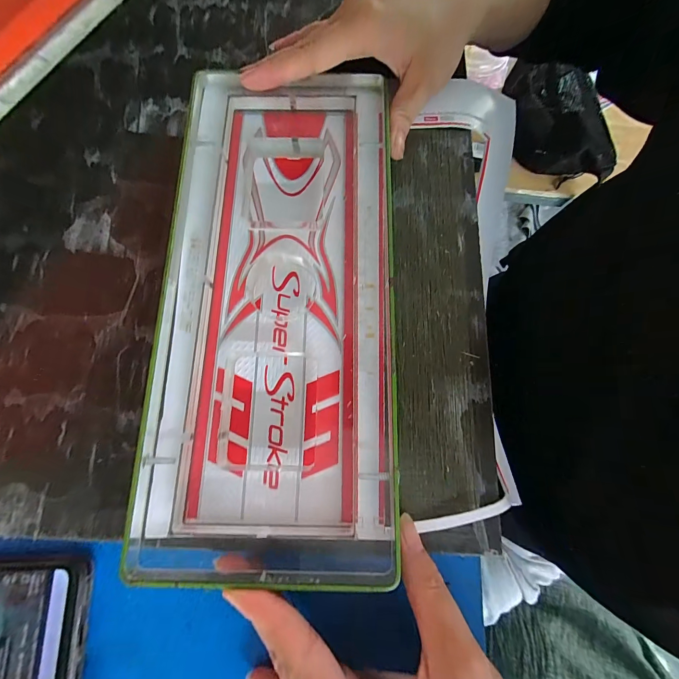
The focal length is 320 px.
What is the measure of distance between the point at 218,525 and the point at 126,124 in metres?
0.290

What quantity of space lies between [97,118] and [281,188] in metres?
0.158

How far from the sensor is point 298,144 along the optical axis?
222 mm

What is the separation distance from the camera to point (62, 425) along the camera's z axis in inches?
7.63

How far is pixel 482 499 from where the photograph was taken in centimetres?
18.4

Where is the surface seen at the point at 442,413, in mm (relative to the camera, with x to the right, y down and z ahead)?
(62, 45, 196)

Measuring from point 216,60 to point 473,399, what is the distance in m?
0.324

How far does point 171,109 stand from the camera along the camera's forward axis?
24.4 centimetres

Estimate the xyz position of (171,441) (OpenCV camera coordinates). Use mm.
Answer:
(-94, 57, 181)

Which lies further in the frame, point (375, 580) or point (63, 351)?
point (63, 351)

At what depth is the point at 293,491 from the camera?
0.178m

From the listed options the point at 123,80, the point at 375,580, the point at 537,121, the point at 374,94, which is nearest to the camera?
the point at 375,580

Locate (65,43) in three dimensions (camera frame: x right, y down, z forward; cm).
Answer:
(-17.7, -19.1, 20.3)

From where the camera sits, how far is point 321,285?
20.3cm

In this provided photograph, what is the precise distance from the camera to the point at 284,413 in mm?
193

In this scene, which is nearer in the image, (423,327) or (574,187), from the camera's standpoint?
(423,327)

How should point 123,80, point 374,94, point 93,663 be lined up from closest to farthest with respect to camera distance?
point 93,663 < point 374,94 < point 123,80

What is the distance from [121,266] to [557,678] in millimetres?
719

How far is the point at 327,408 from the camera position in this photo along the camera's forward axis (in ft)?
0.617

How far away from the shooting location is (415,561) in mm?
164

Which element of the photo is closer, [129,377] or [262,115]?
[129,377]

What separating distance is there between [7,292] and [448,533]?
315 millimetres

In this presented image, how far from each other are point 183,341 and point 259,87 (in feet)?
0.580
